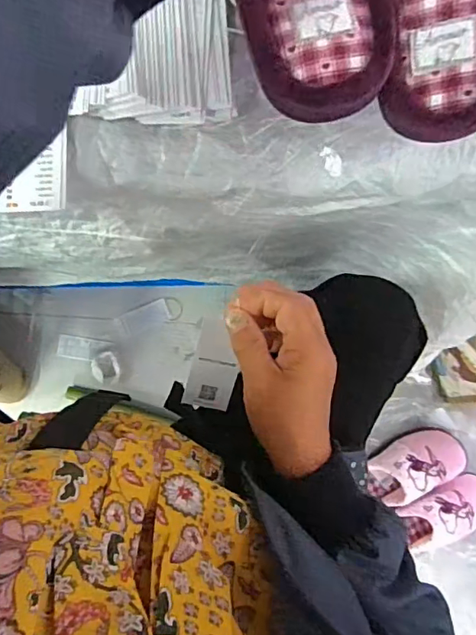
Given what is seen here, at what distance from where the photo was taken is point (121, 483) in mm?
266

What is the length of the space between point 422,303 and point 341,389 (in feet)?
0.576

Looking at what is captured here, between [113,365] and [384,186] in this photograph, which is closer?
[384,186]

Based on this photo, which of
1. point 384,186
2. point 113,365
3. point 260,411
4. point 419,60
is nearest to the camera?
point 419,60

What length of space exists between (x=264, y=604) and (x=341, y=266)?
0.515 m

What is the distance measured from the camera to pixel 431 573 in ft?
2.903

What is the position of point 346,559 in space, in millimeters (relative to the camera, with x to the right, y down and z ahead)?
(72, 162, 337)

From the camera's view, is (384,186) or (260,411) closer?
(260,411)

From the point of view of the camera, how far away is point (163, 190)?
15.10 inches

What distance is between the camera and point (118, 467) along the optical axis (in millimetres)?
275

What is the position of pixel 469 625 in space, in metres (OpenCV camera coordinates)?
(0.398, 0.532, 0.868)

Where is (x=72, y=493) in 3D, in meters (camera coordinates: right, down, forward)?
(-0.081, 0.086, 0.241)

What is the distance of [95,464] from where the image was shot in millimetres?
268

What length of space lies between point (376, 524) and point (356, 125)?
0.908 ft

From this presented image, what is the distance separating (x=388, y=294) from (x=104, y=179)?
271mm

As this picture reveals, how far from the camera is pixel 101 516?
9.44 inches

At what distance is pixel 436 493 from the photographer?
842 millimetres

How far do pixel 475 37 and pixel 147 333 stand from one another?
0.665 metres

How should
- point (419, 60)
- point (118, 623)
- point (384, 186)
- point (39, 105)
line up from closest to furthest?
point (118, 623) → point (39, 105) → point (419, 60) → point (384, 186)

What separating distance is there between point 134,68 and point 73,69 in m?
0.167

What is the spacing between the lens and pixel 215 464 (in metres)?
0.380

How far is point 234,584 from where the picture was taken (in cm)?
25.1

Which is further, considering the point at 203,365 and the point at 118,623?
the point at 203,365
